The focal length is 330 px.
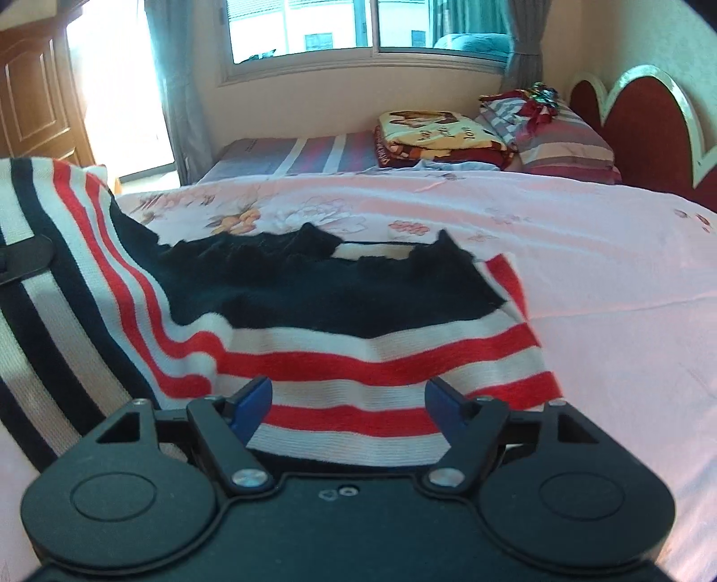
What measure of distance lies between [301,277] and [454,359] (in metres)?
0.134

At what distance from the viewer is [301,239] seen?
0.972ft

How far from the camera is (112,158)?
192.6 centimetres

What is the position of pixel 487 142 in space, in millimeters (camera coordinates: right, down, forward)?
(493, -593, 1038)

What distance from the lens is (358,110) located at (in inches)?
59.64

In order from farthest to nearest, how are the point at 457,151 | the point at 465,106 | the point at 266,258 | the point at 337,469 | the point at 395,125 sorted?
the point at 465,106, the point at 395,125, the point at 457,151, the point at 266,258, the point at 337,469

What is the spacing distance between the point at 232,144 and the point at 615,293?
6.019 ft

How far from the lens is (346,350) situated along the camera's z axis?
18.6cm

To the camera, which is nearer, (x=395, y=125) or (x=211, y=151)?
(x=395, y=125)

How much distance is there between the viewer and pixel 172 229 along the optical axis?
0.360 metres

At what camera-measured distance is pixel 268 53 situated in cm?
144.9

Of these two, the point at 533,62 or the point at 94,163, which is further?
the point at 94,163

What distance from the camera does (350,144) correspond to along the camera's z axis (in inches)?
55.25

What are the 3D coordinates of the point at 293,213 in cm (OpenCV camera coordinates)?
(-6.4, -10.2, 35.7)

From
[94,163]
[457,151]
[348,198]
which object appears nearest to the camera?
[348,198]

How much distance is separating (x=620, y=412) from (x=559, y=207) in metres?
0.279

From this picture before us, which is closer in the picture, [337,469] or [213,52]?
[337,469]

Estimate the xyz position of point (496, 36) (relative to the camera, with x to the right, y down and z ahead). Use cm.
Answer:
(91.2, -169.0, 143.2)

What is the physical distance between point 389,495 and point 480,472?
0.021 m

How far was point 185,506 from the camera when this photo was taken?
0.045m

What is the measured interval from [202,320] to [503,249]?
0.856 feet

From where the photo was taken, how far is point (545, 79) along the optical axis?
1251mm

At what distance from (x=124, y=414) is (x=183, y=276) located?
0.223m
